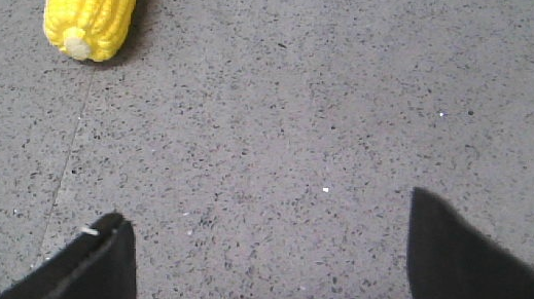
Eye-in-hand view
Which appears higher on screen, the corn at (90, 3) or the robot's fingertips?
In the frame, the corn at (90, 3) appears higher than the robot's fingertips.
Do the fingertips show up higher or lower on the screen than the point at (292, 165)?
In the frame, the fingertips appear lower than the point at (292, 165).
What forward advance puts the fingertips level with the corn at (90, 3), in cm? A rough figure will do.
The corn at (90, 3) is 21 cm ahead.
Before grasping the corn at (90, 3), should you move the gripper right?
no
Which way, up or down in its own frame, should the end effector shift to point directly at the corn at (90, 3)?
It's up.
